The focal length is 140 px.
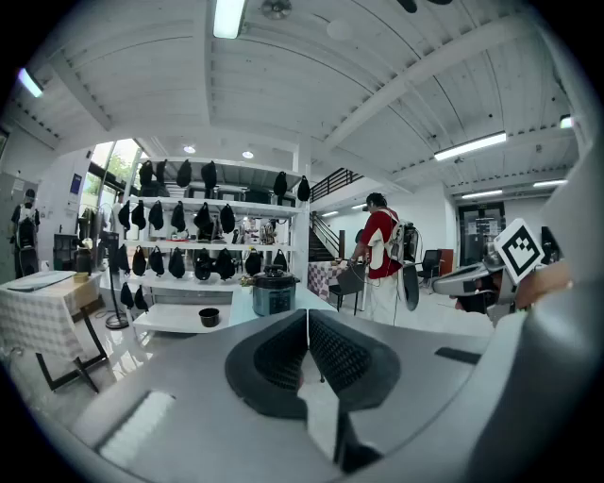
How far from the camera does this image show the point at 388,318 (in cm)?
122.0

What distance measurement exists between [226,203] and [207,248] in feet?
1.519

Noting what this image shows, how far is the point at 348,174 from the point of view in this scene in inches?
179.85

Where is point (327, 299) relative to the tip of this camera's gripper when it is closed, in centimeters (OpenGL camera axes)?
(28.8, -68.3, -155.9)

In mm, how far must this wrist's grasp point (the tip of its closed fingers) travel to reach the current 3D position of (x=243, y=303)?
940

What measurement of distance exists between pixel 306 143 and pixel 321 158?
385mm

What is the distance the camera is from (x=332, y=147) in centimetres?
220.9

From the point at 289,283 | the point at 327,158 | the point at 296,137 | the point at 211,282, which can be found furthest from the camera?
the point at 327,158

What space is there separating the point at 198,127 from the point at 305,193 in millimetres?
1920

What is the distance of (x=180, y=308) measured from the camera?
1.359 meters

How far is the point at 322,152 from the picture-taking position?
89.59 inches

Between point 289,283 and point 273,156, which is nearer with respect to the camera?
point 289,283

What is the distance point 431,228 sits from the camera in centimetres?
312.8

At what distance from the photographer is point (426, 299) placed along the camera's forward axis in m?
2.223

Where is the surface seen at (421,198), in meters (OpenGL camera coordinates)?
(3.401, 1.201, -3.364)

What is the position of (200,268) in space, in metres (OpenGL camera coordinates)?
(-0.948, -0.262, -1.131)

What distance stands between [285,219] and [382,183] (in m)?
2.773

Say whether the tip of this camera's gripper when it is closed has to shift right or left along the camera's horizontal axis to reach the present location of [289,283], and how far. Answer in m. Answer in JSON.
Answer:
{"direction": "left", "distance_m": 0.087}

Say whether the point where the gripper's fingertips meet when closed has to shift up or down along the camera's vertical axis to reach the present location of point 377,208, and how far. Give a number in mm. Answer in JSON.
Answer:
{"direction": "up", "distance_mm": 402}

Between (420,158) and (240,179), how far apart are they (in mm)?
3424

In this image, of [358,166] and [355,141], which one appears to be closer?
[355,141]

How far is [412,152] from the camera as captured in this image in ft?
6.946

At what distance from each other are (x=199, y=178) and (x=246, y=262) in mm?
1175

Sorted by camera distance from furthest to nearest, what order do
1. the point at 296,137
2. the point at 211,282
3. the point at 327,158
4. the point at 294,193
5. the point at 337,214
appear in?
1. the point at 337,214
2. the point at 327,158
3. the point at 296,137
4. the point at 294,193
5. the point at 211,282

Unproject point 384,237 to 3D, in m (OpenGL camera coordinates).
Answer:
(0.767, 0.025, -1.253)

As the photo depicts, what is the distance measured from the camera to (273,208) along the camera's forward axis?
1427 millimetres
